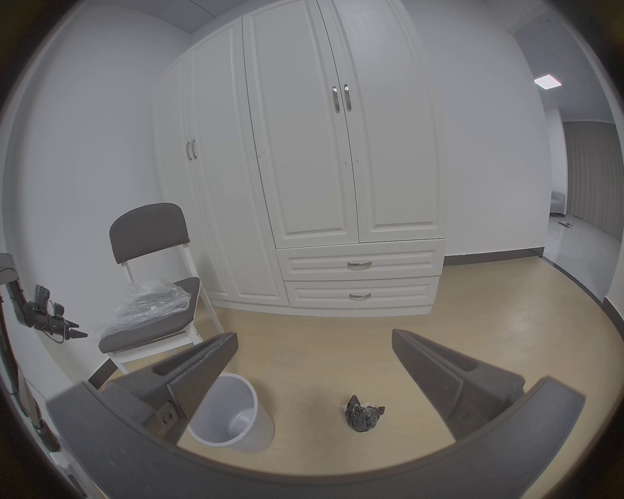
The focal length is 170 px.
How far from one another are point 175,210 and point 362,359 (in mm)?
1045

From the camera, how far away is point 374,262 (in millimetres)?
736

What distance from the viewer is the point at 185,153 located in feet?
2.40

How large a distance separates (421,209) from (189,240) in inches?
39.83

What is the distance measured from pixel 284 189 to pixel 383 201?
0.42 meters

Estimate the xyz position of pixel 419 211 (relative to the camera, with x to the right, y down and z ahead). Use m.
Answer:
(0.440, -0.159, 0.616)

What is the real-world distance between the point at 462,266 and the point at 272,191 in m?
1.55

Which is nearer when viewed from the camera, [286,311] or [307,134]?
[307,134]

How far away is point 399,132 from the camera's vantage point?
20.42 inches

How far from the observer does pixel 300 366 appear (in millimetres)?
661

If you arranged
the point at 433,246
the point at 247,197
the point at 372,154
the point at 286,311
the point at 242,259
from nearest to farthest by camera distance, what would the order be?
the point at 372,154
the point at 433,246
the point at 247,197
the point at 242,259
the point at 286,311

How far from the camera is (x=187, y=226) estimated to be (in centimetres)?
91.4

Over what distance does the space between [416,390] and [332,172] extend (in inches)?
35.90

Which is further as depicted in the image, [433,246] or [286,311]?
[286,311]

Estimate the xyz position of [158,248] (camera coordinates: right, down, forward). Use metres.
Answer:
(-0.676, -0.009, 0.582)

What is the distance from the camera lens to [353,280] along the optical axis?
2.621ft

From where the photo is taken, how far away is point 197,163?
0.74 meters

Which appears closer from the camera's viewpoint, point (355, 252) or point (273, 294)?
point (355, 252)

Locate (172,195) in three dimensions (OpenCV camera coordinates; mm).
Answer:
(-899, -353, 858)

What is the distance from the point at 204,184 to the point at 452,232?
5.663 feet

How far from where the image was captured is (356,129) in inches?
21.75

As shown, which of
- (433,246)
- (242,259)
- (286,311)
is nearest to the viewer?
(433,246)

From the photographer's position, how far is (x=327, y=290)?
2.820 feet
